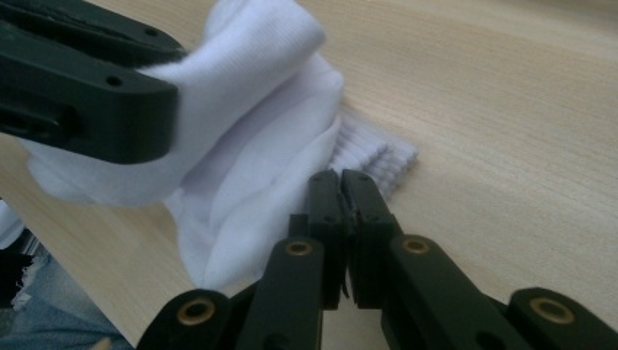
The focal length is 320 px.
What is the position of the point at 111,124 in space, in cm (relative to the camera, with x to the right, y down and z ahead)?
(-4.1, -1.1, 6.6)

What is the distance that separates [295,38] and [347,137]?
1.46 inches

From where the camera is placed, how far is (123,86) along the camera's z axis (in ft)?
0.208

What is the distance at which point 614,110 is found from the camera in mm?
102

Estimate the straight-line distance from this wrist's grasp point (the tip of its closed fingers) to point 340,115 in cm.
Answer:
3.3

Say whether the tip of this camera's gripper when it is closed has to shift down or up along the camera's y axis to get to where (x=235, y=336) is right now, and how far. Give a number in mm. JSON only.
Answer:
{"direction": "down", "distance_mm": 21}

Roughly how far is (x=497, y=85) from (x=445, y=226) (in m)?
0.056

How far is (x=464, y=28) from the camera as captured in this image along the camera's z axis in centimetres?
12.3

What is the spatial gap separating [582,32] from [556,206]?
2.43 inches

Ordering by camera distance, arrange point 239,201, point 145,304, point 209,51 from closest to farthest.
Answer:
point 209,51
point 239,201
point 145,304

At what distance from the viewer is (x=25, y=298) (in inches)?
9.72

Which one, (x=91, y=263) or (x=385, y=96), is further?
(x=91, y=263)

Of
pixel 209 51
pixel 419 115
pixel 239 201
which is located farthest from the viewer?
pixel 419 115

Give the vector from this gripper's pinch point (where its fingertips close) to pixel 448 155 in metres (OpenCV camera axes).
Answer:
(0.043, -0.016, 0.004)

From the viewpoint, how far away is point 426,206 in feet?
0.380

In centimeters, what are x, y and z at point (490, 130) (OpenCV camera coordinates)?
(6.6, -1.6, 11.4)

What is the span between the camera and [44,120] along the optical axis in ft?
0.197

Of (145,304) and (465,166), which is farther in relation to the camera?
(145,304)

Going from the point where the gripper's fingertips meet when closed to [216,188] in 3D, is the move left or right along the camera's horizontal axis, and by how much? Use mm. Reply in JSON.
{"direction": "left", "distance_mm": 38}

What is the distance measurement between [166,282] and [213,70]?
0.110 meters

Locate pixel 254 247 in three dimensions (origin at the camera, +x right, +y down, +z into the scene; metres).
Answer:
(-0.016, 0.021, 0.094)

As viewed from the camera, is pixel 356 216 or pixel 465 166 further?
pixel 465 166

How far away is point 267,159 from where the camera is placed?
9.8cm

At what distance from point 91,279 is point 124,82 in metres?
0.141

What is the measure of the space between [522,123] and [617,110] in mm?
26

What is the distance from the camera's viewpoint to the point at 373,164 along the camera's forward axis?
0.334 feet

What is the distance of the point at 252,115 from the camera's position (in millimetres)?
100
